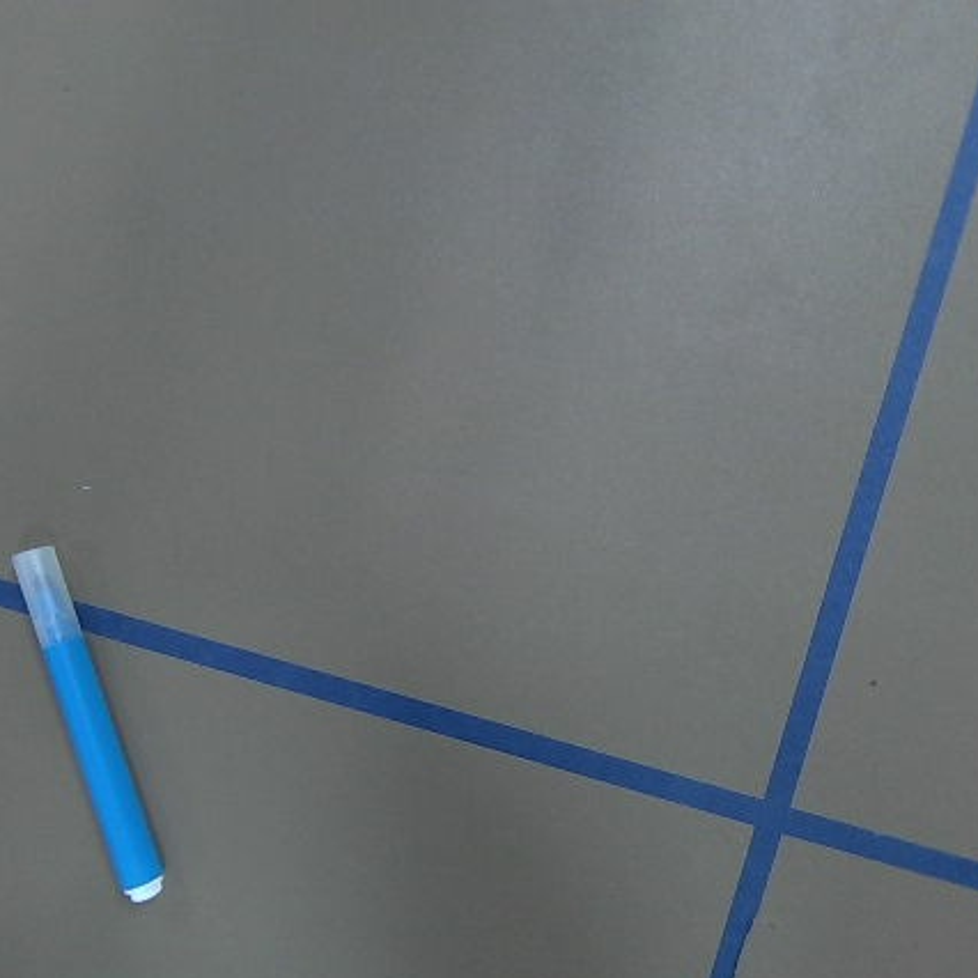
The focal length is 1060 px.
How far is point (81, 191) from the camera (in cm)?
39.5
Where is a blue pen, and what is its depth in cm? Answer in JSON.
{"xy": [134, 855], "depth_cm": 38.2}
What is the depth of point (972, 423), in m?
0.39
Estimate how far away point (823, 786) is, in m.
0.39
